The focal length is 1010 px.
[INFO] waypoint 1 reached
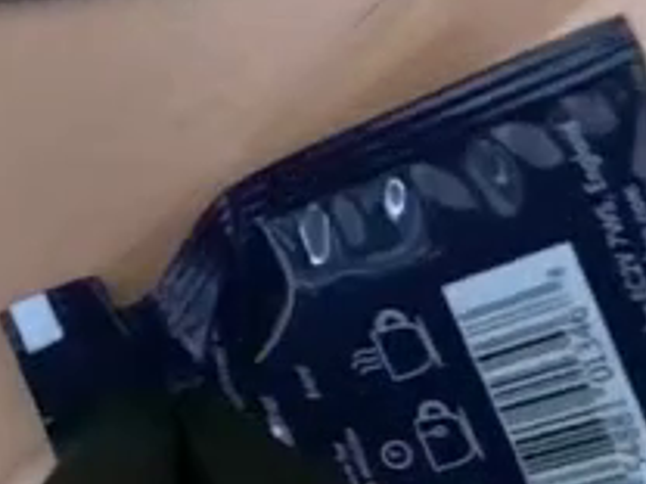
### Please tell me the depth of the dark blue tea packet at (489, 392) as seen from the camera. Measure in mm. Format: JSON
{"value_mm": 91}

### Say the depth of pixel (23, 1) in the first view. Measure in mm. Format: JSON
{"value_mm": 78}

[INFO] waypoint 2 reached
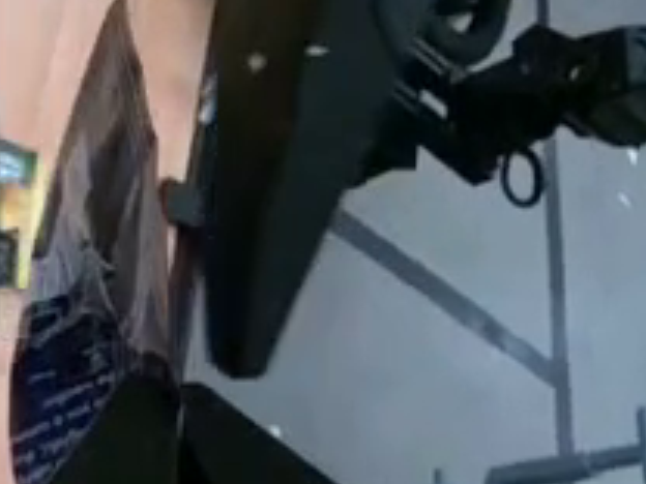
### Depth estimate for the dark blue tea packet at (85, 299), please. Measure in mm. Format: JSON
{"value_mm": 124}

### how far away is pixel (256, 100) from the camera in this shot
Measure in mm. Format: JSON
{"value_mm": 114}

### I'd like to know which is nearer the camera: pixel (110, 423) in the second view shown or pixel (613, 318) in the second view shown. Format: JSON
{"value": "pixel (110, 423) in the second view shown"}

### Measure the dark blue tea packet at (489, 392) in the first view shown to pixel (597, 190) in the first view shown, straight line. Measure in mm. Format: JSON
{"value_mm": 19}

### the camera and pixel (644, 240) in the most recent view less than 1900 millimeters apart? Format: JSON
{"value": false}

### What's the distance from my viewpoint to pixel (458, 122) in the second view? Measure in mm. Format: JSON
{"value_mm": 803}

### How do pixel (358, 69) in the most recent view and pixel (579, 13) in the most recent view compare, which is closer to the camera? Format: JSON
{"value": "pixel (358, 69) in the most recent view"}

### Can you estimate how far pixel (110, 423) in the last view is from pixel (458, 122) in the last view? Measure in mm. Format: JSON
{"value_mm": 730}

